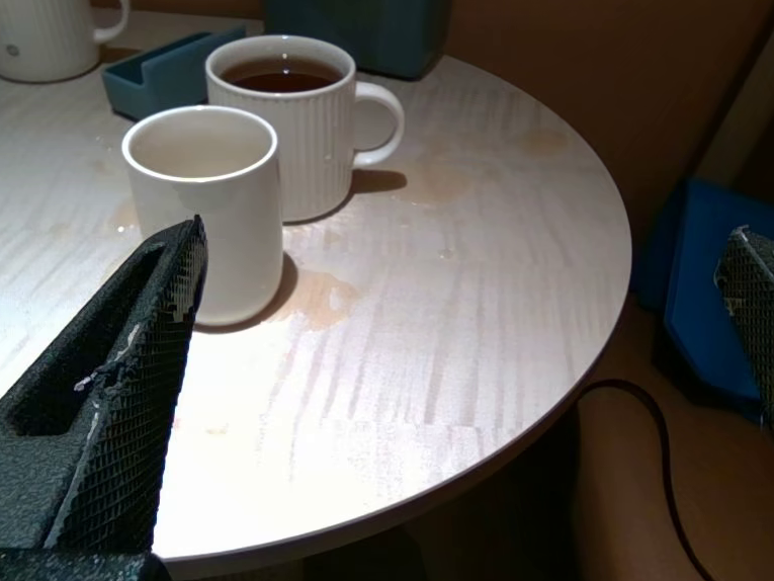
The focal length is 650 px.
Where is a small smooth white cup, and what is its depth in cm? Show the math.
Pixel: (197, 149)
Opposite edges: (190, 107), (241, 321)
Apparent size = √((241 − 190)² + (321 − 107)²) = 220 px
True size ≈ 11.3 cm
Depth = focal length × true size ÷ apparent size = 650 × 11.3 ÷ 220 = 33.4 cm
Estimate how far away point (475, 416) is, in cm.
31.9
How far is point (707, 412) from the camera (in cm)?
72.9
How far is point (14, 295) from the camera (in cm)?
37.3
